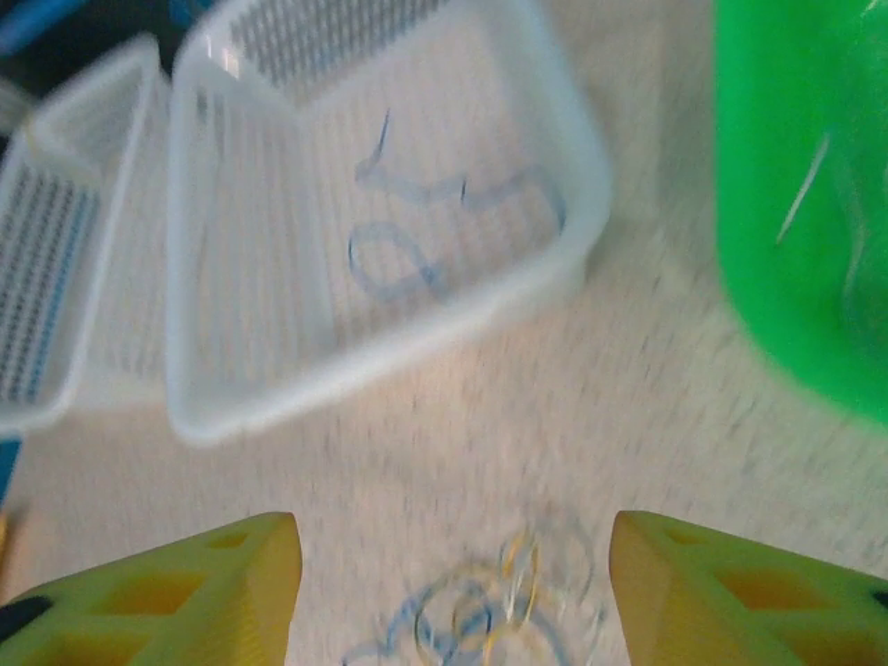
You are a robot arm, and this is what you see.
Is the green basket at pixel (784, 52) a place that the white basket at pixel (390, 169) reaches by moving closer to the camera or farther from the camera?
=> closer
From the green basket at pixel (784, 52), is the gripper toward the right or left edge of the image?
=> left
Which way must the white basket at pixel (390, 169) move to reach the green basket at pixel (784, 52), left or right?
=> right
Which vertical direction in the image should the gripper move in to avoid contact with the green basket at pixel (784, 52)?
=> down
